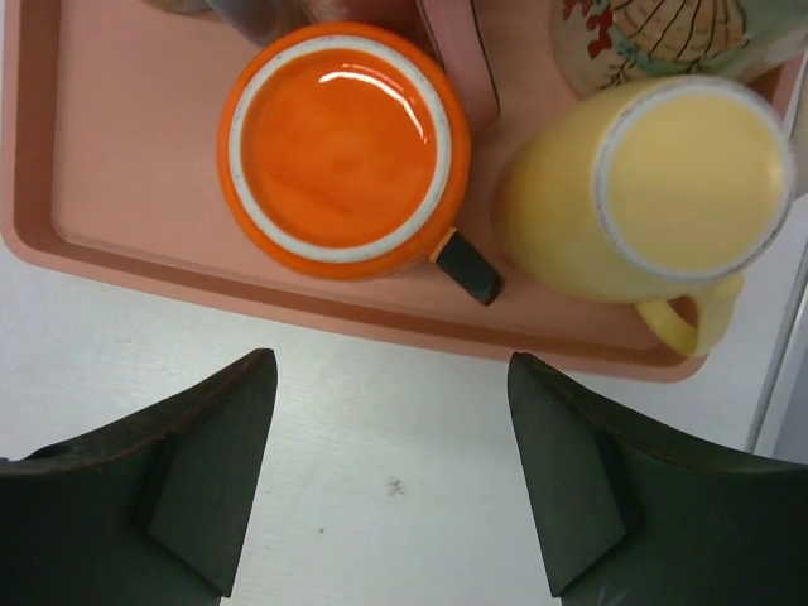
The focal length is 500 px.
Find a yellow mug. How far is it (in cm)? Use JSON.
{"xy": [657, 190], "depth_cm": 13.5}
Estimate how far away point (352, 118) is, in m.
0.156
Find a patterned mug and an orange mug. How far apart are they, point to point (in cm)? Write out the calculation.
Patterned mug: at (682, 30), depth: about 14.9 cm
Orange mug: at (342, 144), depth: about 15.7 cm
Gap in the image plane: about 10.9 cm
Depth gap = 15.7 - 14.9 = 0.8 cm
Total distance = sqrt(gap in the image plane^2 + depth gap^2) = sqrt(10.9^2 + 0.8^2) = 10.9 cm
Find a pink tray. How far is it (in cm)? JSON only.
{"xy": [115, 190], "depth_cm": 24.6}
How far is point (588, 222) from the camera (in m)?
0.140
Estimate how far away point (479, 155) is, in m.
0.236
